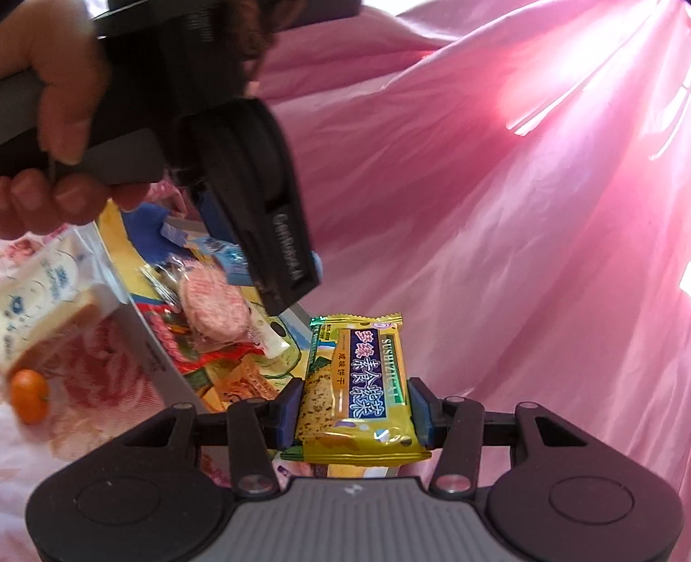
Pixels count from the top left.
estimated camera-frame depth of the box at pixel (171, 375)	18.2 cm
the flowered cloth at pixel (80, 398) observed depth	18.2 cm
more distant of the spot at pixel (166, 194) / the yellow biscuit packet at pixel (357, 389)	the spot at pixel (166, 194)
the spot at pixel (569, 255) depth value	35.7 cm
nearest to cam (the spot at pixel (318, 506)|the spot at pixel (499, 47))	the spot at pixel (318, 506)
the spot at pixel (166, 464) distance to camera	5.5 cm
